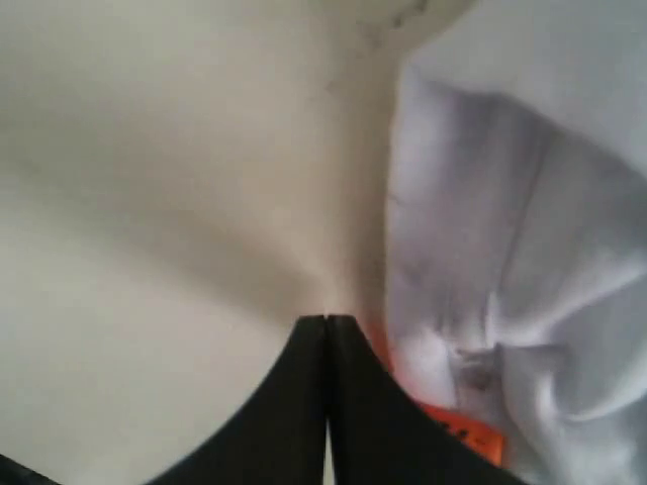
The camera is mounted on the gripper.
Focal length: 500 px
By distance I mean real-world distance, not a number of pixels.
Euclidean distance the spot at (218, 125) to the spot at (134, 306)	7.9 centimeters
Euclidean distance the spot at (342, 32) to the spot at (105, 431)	20.2 centimeters
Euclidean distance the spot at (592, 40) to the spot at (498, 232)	4.0 centimeters
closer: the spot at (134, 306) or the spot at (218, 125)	the spot at (218, 125)
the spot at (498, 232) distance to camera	10.5 centimeters
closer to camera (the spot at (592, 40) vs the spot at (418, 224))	the spot at (592, 40)
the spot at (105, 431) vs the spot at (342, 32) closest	the spot at (342, 32)
